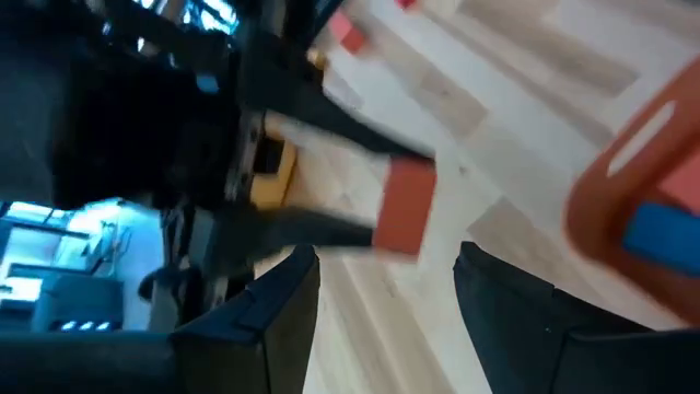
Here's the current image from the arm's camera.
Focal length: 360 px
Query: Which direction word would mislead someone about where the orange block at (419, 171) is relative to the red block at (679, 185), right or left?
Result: Right
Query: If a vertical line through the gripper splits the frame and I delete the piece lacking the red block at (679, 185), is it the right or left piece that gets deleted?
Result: Left
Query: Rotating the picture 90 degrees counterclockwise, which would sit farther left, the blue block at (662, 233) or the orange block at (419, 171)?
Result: The orange block
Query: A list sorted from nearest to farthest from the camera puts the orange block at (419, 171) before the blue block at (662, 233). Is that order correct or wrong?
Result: Correct
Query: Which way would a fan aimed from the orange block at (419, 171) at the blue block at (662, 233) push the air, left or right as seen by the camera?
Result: Right
